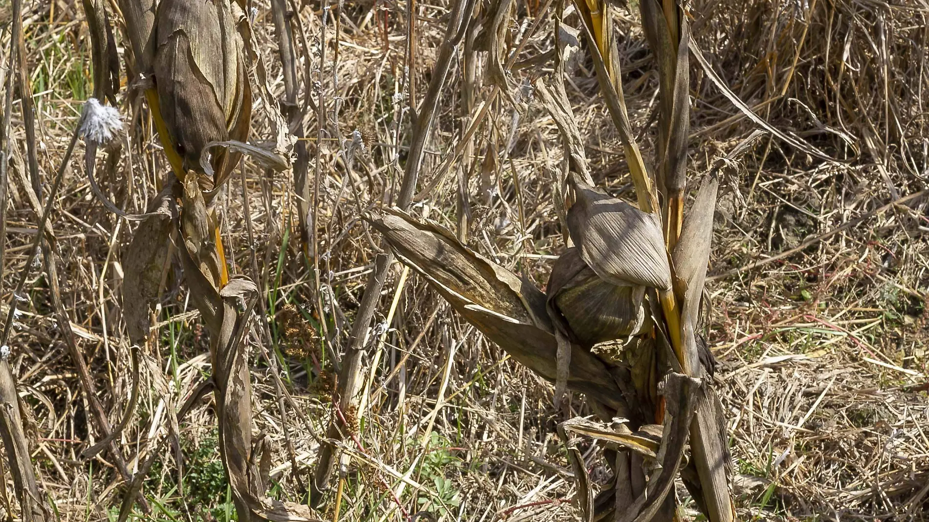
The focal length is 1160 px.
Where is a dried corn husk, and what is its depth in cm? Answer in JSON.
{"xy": [493, 302], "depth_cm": 85.1}
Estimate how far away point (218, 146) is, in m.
0.886
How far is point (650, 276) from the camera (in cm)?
77.4
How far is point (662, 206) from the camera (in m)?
0.819
